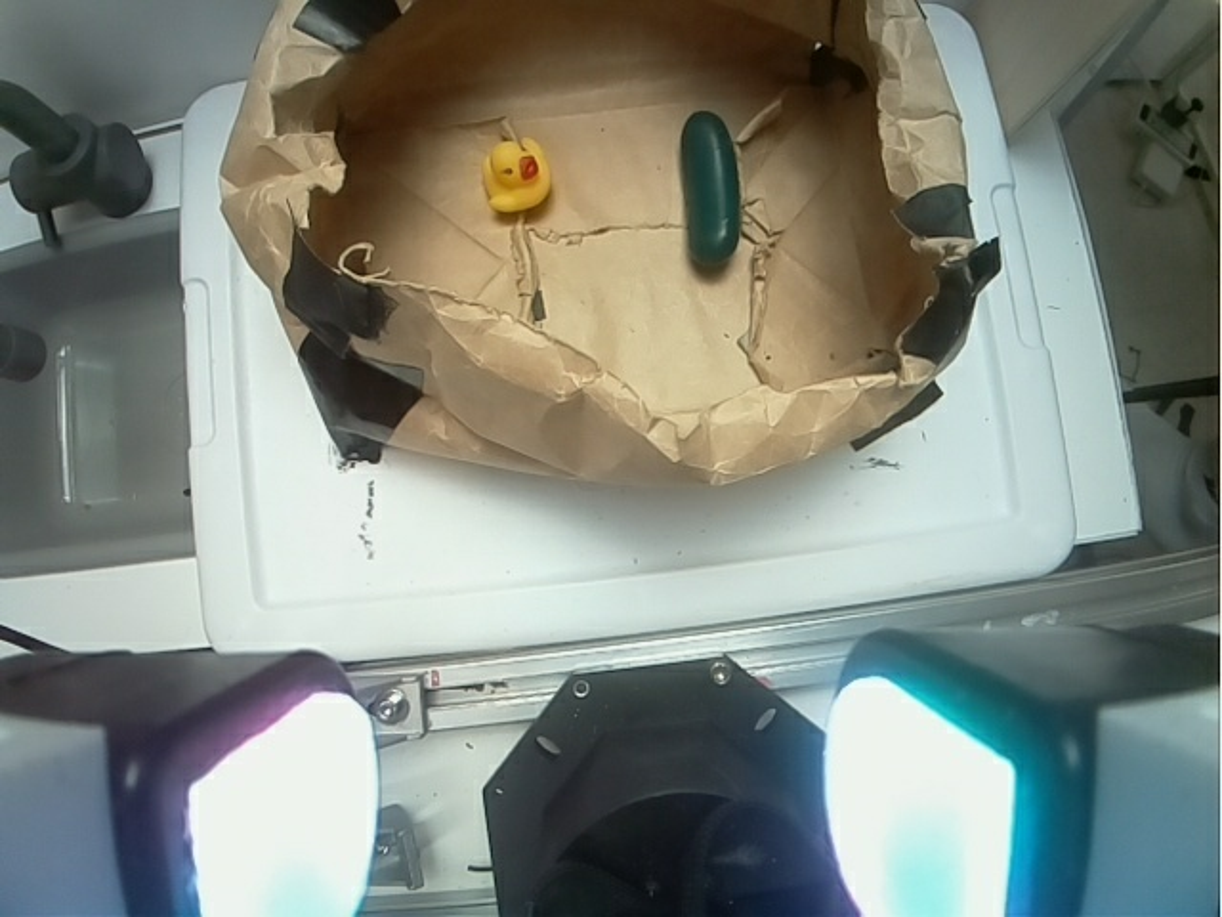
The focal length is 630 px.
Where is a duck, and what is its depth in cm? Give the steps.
Location: (518, 174)
Endpoints: (517, 140), (517, 214)
Apparent size = 214 - 140 = 74 px
Actual size ≈ 3.3 cm
Depth = focal length · actual size / apparent size = 630 · 3.3 / 74 = 28.1 cm
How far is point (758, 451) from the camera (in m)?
0.180
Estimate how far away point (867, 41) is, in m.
0.196
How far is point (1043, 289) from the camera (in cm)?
29.0
